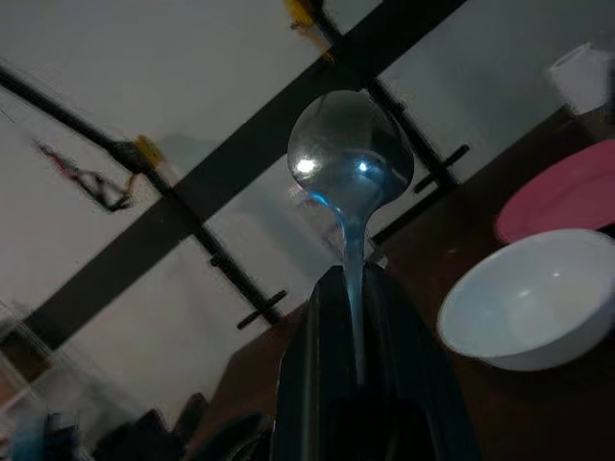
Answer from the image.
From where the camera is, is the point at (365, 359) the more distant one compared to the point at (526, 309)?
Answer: no
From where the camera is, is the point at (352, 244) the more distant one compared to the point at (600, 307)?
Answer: no
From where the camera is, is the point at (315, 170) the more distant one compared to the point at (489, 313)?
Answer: no
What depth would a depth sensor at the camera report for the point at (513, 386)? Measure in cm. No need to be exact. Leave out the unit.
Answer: 34
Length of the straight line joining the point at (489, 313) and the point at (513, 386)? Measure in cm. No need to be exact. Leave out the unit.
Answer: 7
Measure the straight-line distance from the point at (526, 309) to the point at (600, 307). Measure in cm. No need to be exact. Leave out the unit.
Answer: 9
